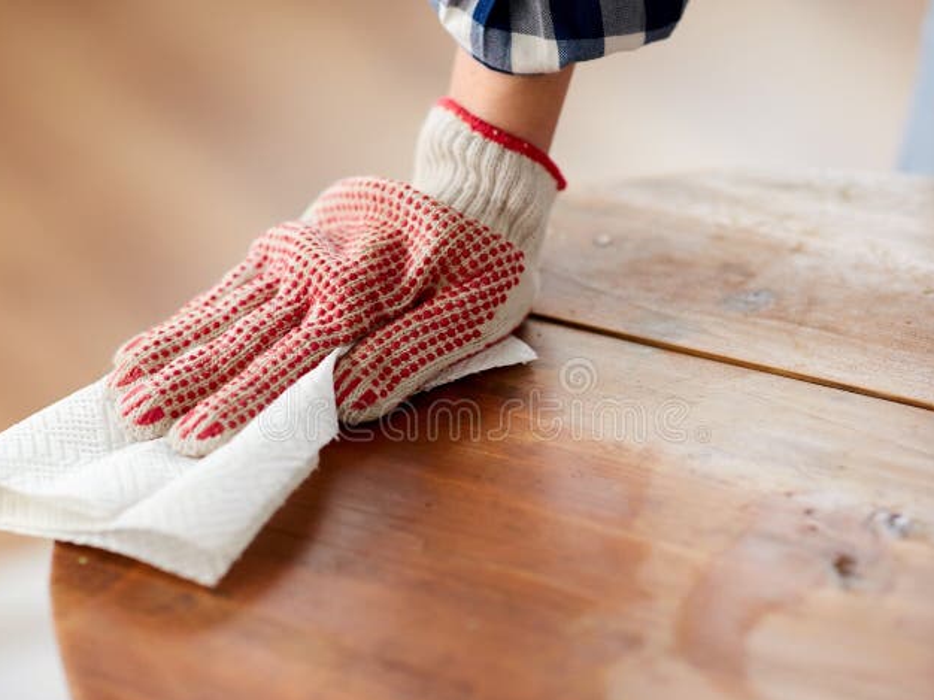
Width-wise, the red dotted glove comes in at 9 cm.
Between the red trim on glove cuff @ (505, 139) and the white paper towel, the lens is nearest to the white paper towel.
The straight-line distance between the red dotted glove @ (351, 294) and the white paper towel @ (157, 481) is 12 cm.
The estimated length of the red trim on glove cuff @ (505, 139) is 7 cm.
End to end, the red dotted glove spans about 21 cm.
